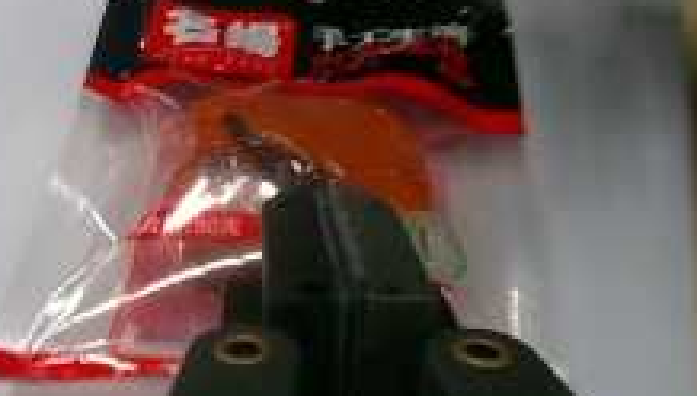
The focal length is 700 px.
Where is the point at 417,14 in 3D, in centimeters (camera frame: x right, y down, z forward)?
(2.0, -5.4, 21.6)

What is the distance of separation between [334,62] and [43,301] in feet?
0.325

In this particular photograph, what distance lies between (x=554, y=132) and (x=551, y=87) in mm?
19

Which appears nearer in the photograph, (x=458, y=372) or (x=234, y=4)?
(x=458, y=372)

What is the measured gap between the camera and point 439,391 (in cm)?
7.2

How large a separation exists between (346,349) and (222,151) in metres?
0.081

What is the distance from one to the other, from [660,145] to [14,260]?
0.589 ft

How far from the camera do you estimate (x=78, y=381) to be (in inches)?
5.55

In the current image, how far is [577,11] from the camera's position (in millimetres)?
249

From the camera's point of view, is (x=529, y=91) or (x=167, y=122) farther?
(x=529, y=91)

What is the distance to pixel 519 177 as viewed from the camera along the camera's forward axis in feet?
0.645

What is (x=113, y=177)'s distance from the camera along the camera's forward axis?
171 mm

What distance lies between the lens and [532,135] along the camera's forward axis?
208mm

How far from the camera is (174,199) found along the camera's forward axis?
0.474ft

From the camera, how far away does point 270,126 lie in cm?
15.9

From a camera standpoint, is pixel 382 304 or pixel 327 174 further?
pixel 327 174

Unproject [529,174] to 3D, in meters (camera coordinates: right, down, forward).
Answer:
(0.049, -0.006, 0.198)

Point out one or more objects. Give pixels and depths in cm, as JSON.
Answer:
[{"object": "packet", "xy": [302, 151], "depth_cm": 15.4}]
